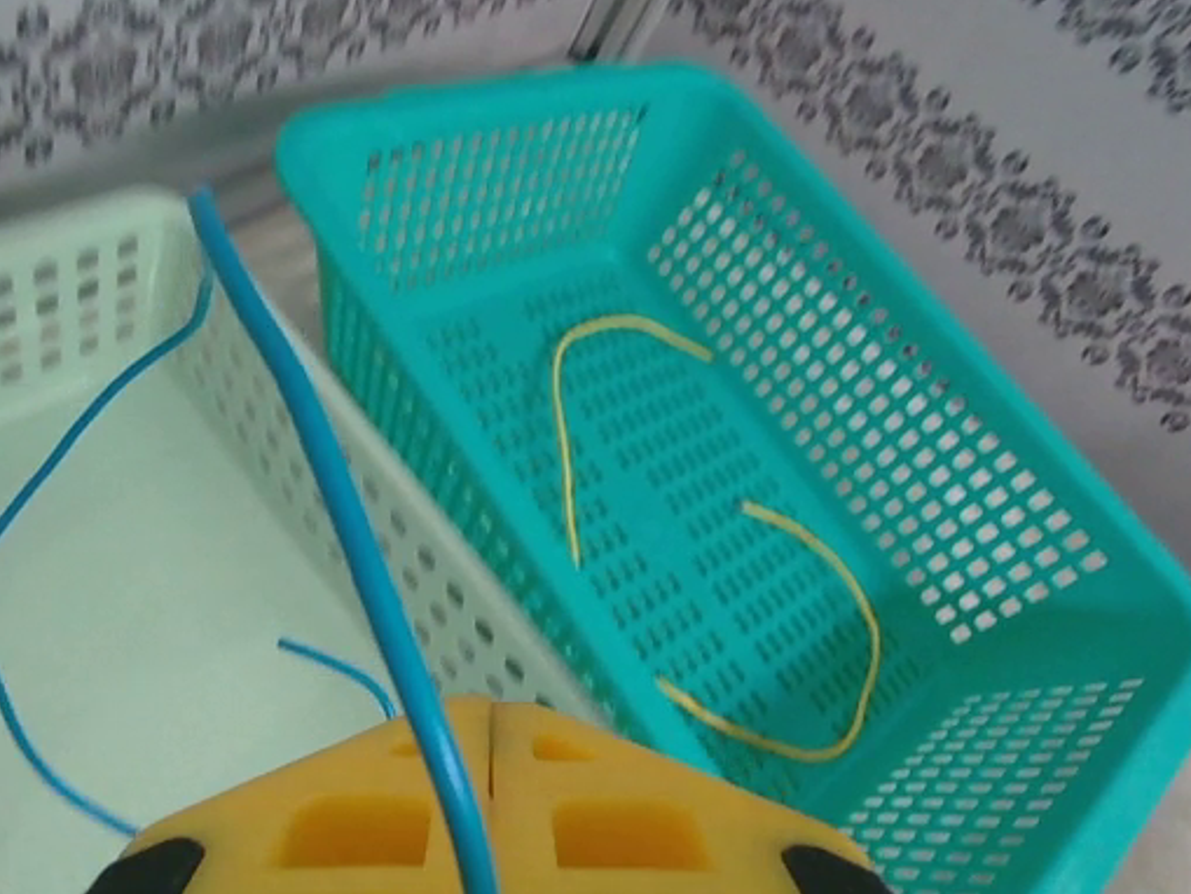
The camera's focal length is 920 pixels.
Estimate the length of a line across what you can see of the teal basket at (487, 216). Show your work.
Physical span ≈ 35.7 cm
Edge pixels: (394, 96), (1109, 876)
Span in the image = √((1109 - 394)² + (876 - 96)²) = 1058 px
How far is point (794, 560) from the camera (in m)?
0.438
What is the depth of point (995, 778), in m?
0.331
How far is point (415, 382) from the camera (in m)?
0.287
